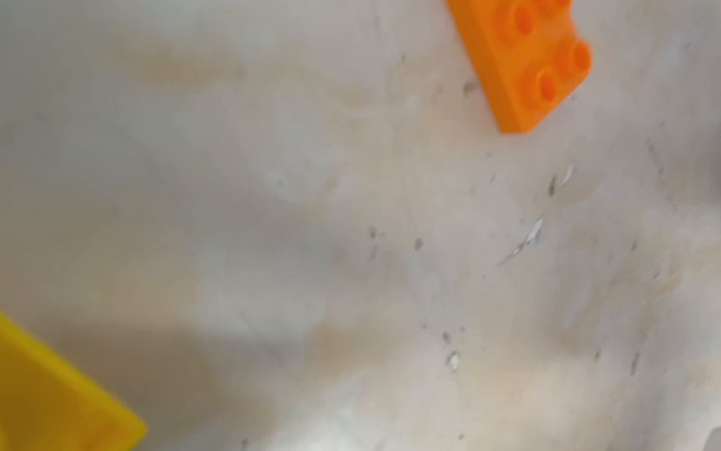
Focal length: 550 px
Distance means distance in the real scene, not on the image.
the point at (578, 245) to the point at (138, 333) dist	4.6 inches
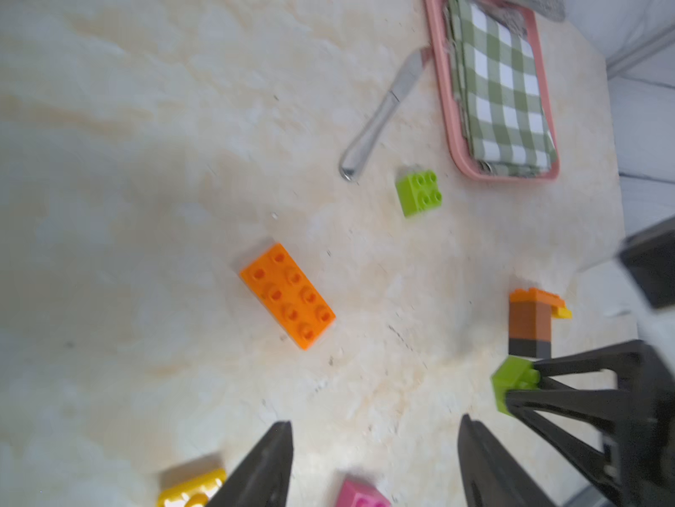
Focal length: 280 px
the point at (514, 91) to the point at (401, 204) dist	9.0 inches
